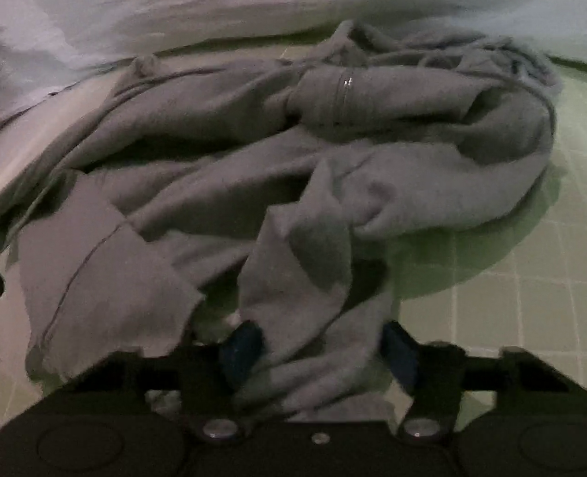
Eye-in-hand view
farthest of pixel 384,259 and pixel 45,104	pixel 45,104
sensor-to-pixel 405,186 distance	15 centimetres
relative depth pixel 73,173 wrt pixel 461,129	3 centimetres
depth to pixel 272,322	14 centimetres
